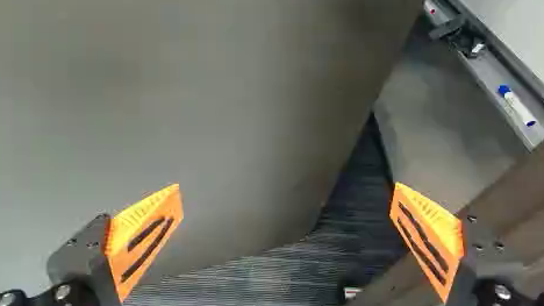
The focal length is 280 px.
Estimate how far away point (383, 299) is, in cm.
51.2
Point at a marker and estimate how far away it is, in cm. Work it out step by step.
Pixel: (502, 90)
Edge pixels: (499, 86), (533, 124)
Apparent size = √((533 - 499)² + (124 - 86)²) = 51 px
Physical size ≈ 11.5 cm
Depth = focal length · physical size / apparent size = 280 · 11.5 / 51 = 63.1 cm
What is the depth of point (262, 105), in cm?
47.4
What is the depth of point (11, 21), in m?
0.28
